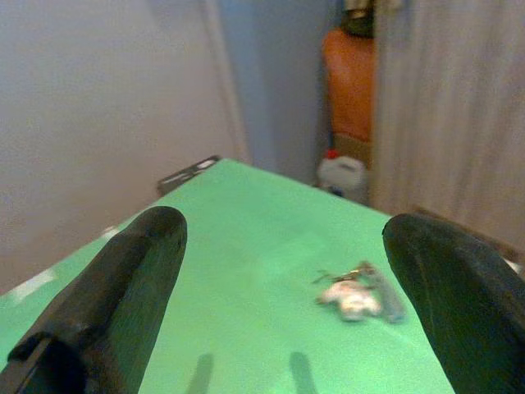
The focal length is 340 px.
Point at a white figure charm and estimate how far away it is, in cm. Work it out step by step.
Pixel: (356, 300)
Endpoints: (330, 287), (373, 315)
Size in pixels = sqrt((373 - 330)^2 + (315 - 287)^2) = 51 px
True size: about 4.8 cm
Distance = focal length * true size / size in pixels = 340 * 4.8 / 51 = 32.0 cm
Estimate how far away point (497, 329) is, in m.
0.060
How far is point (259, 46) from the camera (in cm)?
93.9
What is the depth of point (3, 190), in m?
0.725
